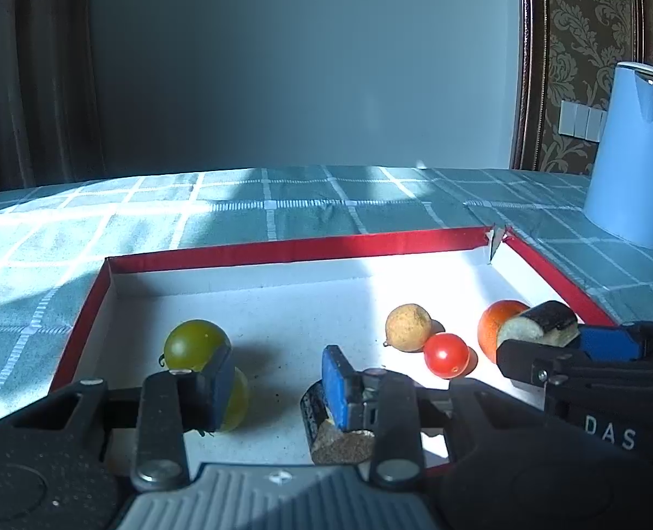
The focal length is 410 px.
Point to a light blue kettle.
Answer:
(635, 156)

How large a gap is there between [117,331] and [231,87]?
0.955 metres

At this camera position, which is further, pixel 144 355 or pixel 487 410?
pixel 144 355

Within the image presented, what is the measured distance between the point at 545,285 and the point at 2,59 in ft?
3.497

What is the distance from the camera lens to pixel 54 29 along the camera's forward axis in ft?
2.600

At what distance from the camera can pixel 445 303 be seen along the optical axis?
285mm

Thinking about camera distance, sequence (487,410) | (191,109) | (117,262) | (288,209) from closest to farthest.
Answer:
(487,410), (117,262), (288,209), (191,109)

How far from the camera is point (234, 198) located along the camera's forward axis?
46.2cm

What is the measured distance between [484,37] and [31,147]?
1.255 m

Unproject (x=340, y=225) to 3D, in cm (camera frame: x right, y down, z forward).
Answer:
(1.4, -4.0, 40.8)

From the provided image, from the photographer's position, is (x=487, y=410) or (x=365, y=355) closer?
(x=487, y=410)

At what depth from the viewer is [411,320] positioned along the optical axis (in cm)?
23.1

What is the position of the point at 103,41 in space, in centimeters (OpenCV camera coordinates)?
(-65.3, -67.9, 95.5)

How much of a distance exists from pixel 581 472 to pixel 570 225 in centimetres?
48.4

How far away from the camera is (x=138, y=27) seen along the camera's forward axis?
93.8 centimetres

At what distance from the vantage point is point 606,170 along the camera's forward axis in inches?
17.33

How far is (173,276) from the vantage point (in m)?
0.273

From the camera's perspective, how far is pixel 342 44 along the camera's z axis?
95.0cm
